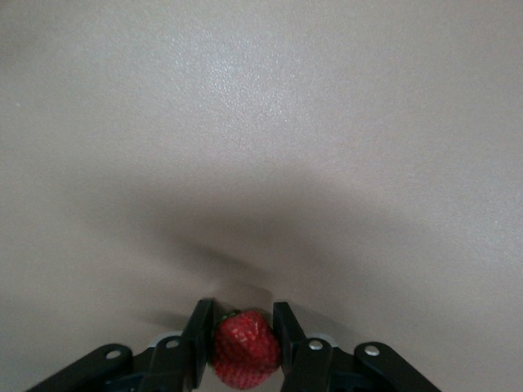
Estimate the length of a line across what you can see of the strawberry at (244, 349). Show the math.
Real size: about 3.0 cm
Opposite edges: (212, 366), (274, 335)
Apparent size = sqrt((274 - 212)^2 + (366 - 335)^2) = 69 px
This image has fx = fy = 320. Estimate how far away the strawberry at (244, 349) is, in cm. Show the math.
Distance = focal length * real size / apparent size = 320 * 3.0 / 69 = 13.9 cm
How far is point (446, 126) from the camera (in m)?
0.146
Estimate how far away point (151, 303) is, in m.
0.153
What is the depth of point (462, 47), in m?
0.141
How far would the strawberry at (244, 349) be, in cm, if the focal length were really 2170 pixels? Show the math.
Distance = focal length * real size / apparent size = 2170 * 3.0 / 69 = 94.3 cm
